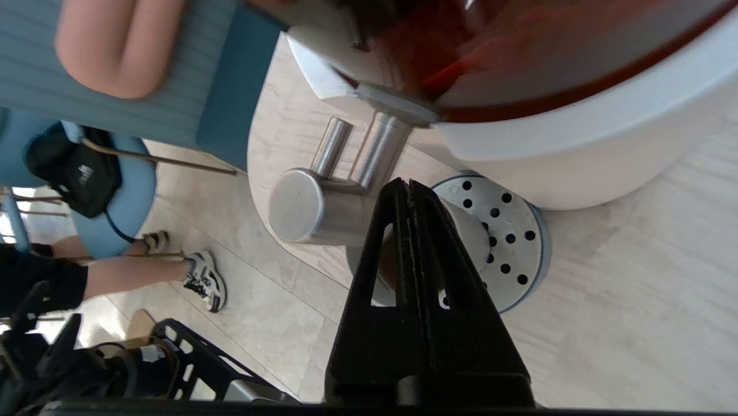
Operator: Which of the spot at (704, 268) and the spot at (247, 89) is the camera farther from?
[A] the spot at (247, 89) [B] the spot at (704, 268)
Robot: A
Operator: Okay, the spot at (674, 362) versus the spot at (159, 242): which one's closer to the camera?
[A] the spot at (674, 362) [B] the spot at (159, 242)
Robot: A
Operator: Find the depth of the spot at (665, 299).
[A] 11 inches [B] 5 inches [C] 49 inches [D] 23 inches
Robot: A
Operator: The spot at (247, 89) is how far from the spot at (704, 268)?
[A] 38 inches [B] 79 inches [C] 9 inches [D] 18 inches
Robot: A
